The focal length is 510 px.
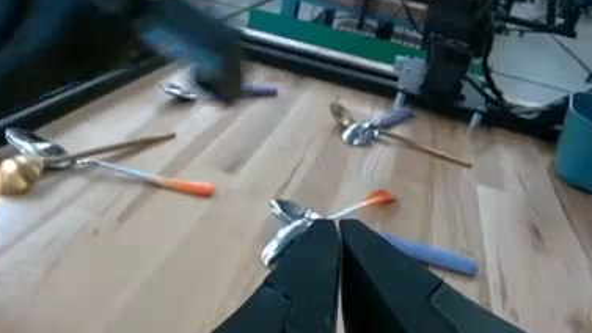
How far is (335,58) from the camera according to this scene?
0.80 m

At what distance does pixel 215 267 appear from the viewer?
13.62 inches

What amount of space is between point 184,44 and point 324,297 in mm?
166

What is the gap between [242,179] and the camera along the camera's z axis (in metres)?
0.46

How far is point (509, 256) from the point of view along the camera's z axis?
42.7cm

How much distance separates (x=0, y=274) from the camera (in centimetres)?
30.3

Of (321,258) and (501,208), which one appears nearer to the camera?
(321,258)

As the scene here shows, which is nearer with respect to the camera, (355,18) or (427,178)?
(427,178)

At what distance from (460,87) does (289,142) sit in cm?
30.3

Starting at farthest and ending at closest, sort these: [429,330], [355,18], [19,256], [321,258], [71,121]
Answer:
[355,18] > [71,121] > [19,256] > [321,258] > [429,330]

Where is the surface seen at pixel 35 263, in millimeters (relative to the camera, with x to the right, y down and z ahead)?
(-163, 60, 316)

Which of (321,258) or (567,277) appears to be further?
(567,277)

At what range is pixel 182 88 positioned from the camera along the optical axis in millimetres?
607

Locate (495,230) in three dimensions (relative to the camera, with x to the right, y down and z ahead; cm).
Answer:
(17.9, 5.7, 45.9)

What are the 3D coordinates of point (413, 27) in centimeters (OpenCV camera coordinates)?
(39.1, -46.3, 168.1)

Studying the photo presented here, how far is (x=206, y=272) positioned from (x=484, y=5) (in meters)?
0.51

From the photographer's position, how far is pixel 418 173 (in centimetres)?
53.3

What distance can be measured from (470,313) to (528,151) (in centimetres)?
65.0

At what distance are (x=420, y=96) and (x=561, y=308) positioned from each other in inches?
15.58

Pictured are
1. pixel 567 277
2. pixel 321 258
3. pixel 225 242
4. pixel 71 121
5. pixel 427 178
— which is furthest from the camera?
pixel 427 178

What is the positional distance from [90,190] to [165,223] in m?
0.07

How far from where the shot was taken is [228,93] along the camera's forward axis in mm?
225

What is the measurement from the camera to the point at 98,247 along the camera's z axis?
341mm
